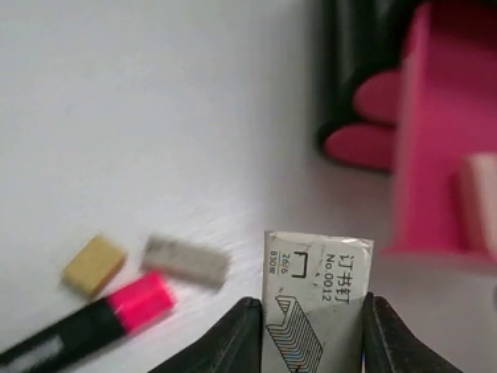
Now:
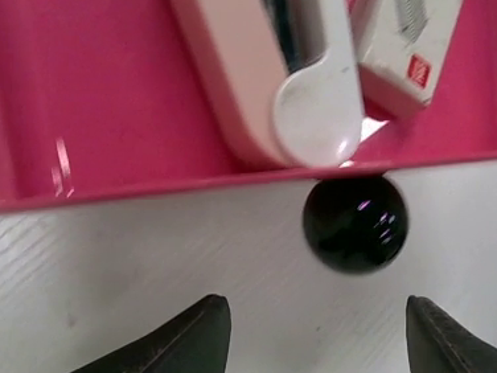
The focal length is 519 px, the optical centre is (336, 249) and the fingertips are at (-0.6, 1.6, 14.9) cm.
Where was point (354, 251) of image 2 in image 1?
out of view
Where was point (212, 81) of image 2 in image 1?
[472, 217]
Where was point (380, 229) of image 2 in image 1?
out of view
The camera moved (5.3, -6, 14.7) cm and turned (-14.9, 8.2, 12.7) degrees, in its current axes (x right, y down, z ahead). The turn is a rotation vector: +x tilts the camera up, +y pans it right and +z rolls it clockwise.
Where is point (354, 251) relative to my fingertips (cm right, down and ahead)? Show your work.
In image 1: out of view, so can't triangulate
Depth ~ 14.2 cm
Right of the camera = (x - centre x) * depth / focal length = (354 - 336) * 14.2 / 519 = 0.5 cm
Down from the camera = (y - centre y) * depth / focal length = (251 - 249) * 14.2 / 519 = 0.1 cm
From the fingertips = (right, down, depth) - fingertips = (0.5, 0.1, 14.2) - (-0.6, 1.6, 14.9) = (1.1, -1.5, -0.7) cm
Between the fingers? maybe
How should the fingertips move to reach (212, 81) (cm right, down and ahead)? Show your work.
In image 1: (472, 217)
Lens distortion: small
Corrected for the turn = (472, 217) rotated by (14.9, -8.2, -12.7) degrees = (375, 57)
Disparity in x = 375 - 212 = 163 px
Pixels from centre = 375 - 336 = 39 px
Depth = (focal length * move right - pixels from centre * move ahead) / disparity = (519 * 5.3 - 39 * 14.7) / 163 = (2750.7 - 573.3) / 163 = 2177.4 / 163 = 13.4 cm
Right of the camera = (x - centre x) * depth / focal length = (212 - 336) * 13.4 / 519 = -3.2 cm
Down from the camera = (y - centre y) * depth / focal length = (81 - 249) * 13.4 / 519 = -4.3 cm
From the fingertips = (right, down, depth) - fingertips = (-3.2, -4.3, 13.4) - (-0.6, 1.6, 14.9) = (-2.6, -5.9, -1.5) cm
Between the fingers? no
